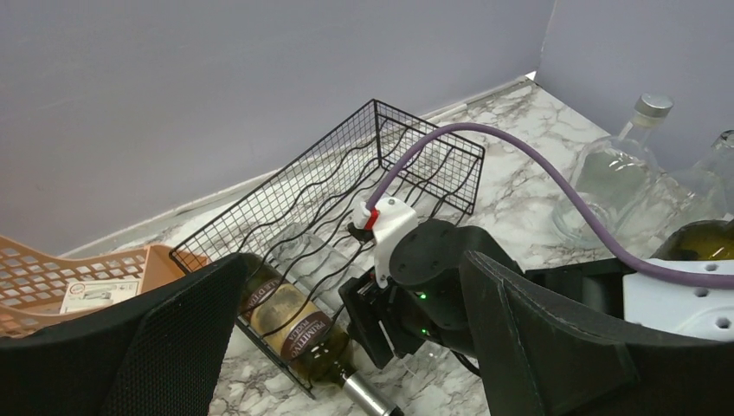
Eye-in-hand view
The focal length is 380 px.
How far into the scene is the wine bottle seen at 702,242, counting from the camera?
Options: 0.151m | 0.329m
Answer:
0.329m
lateral delta fingertips to the wine bottle seen at 702,242
Options: 0.302m right | 0.302m left
Answer:
0.302m right
